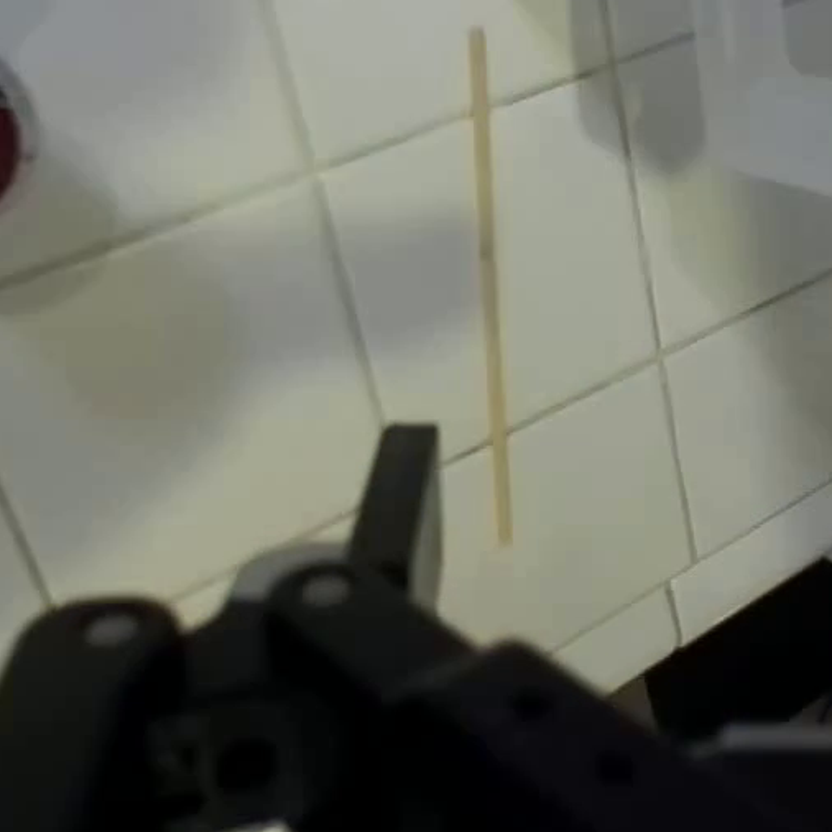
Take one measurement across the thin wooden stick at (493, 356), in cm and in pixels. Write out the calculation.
Real size ~ 18.0 cm
Edge pixels: (476, 28), (503, 547)
Apparent size = sqrt((503 - 476)**2 + (547 - 28)**2) = 520 px
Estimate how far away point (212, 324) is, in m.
0.35
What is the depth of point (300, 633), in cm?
10.8
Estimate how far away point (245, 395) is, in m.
0.36
